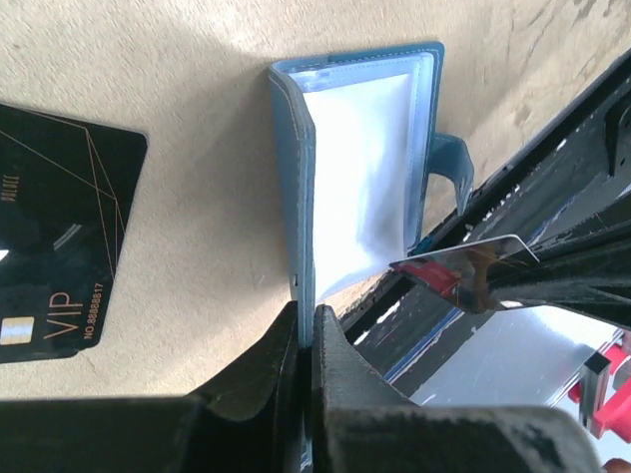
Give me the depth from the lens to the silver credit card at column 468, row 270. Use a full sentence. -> The estimated depth of the silver credit card at column 468, row 270 from the camera is 7.4 in.
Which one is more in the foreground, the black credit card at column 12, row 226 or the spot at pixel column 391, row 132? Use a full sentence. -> In the depth comparison of the black credit card at column 12, row 226 and the spot at pixel column 391, row 132, the closer one is the black credit card at column 12, row 226.
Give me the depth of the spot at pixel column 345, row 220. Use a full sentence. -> In this image, the depth of the spot at pixel column 345, row 220 is roughly 7.5 in.
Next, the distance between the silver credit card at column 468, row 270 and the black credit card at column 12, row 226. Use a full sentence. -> The silver credit card at column 468, row 270 and the black credit card at column 12, row 226 are 6.7 in apart.
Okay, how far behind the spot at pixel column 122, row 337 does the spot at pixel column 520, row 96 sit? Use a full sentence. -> The depth gap between the spot at pixel column 122, row 337 and the farther spot at pixel column 520, row 96 is 2.3 in.
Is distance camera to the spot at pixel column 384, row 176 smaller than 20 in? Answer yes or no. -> Yes
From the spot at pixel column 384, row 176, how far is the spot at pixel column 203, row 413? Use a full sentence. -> The straight-line distance between the spot at pixel column 384, row 176 and the spot at pixel column 203, row 413 is 6.4 in.
